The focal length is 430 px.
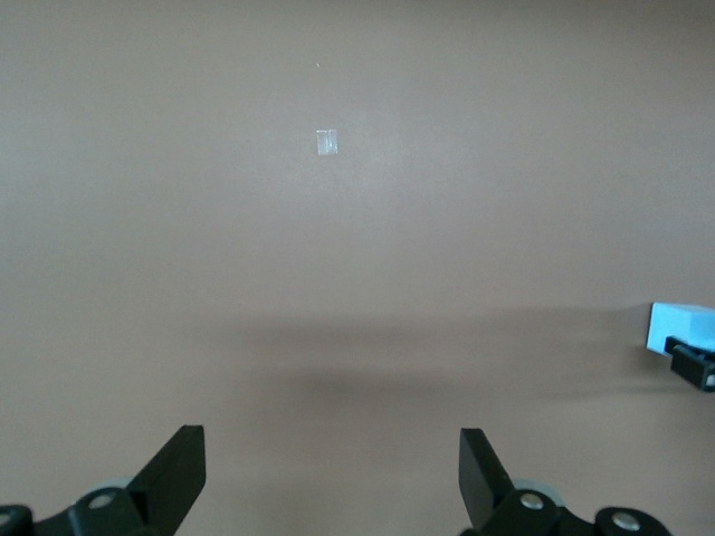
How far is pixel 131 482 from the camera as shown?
0.11 metres

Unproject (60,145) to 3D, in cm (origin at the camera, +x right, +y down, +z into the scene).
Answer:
(-36.4, -15.4, 52.1)

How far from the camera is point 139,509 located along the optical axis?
106mm

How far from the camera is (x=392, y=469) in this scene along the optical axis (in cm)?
56.0

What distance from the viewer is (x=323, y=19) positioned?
51.0 cm

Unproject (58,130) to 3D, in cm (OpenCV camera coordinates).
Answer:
(-36.6, -17.3, 52.0)

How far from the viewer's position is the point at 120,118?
51.9 cm

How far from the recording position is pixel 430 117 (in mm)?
516

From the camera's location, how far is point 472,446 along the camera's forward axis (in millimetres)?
131

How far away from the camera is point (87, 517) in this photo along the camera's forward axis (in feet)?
0.30

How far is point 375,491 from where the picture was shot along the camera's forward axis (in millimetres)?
564
